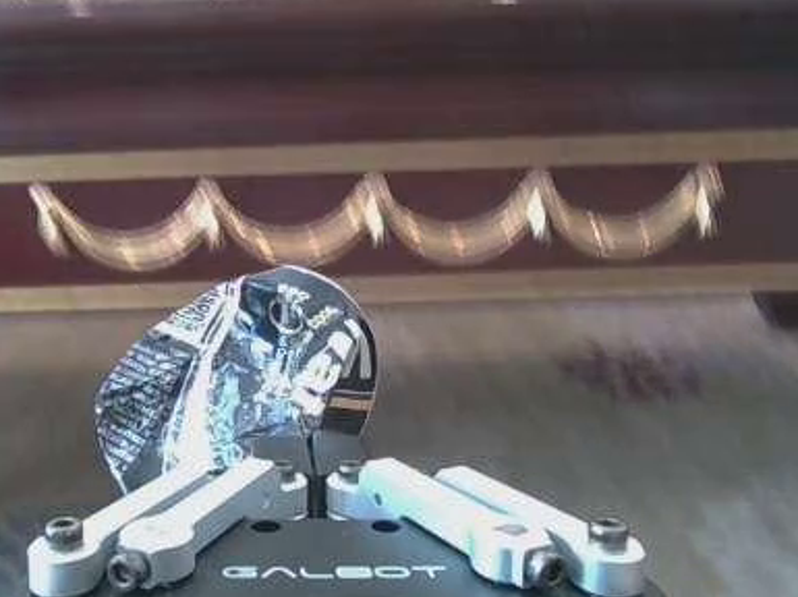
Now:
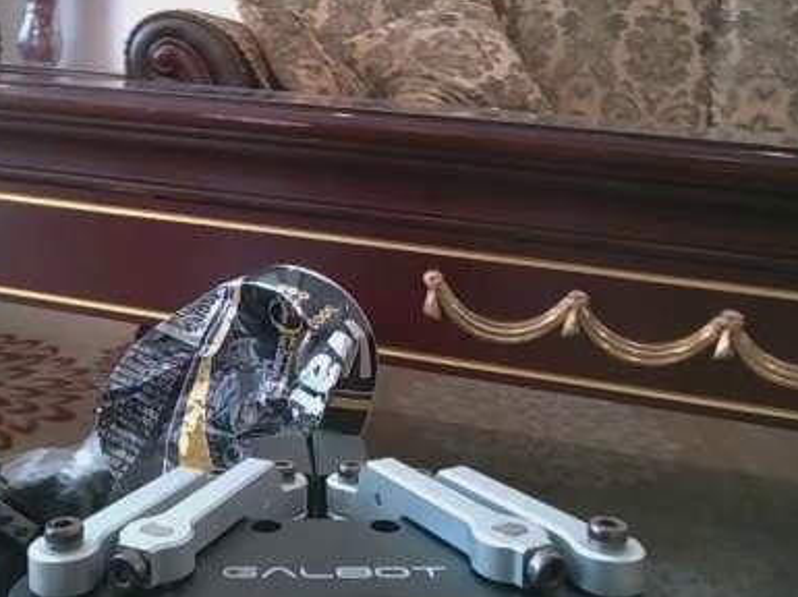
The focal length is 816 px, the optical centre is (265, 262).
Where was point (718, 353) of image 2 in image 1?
[375, 233]
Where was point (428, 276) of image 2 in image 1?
[43, 199]
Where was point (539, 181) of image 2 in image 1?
[141, 62]
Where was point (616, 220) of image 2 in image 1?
[238, 98]
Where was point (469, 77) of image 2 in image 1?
hidden
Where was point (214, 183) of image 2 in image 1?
out of view
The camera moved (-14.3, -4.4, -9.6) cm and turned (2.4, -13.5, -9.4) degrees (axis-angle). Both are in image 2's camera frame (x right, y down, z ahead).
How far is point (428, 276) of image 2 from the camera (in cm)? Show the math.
Match in image 1: (43, 199)
Lens distortion: small
Corrected for the turn = (43, 199) rotated by (-2.4, 13.5, 9.4) degrees = (250, 216)
Shift in x = 250 - 428 = -178 px
Pixels from centre = 250 - 265 = -15 px
Depth = (focal length · move right - pixels from centre · move ahead) / shift = (816 · (-14.3) - (-15) · (-9.6)) / (-178) = (-11668.8 - 144) / (-178) = -11812.8 / (-178) = 66.4 cm
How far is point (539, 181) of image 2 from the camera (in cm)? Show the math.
Match in image 1: (141, 62)
Lens distortion: small
Corrected for the turn = (141, 62) rotated by (-2.4, 13.5, 9.4) degrees = (365, 97)
Shift in x = 365 - 539 = -174 px
Pixels from centre = 365 - 265 = 100 px
Depth = (focal length · move right - pixels from centre · move ahead) / shift = (816 · (-14.3) - 100 · (-9.6)) / (-174) = (-11668.8 - (-960)) / (-174) = -10708.8 / (-174) = 61.5 cm
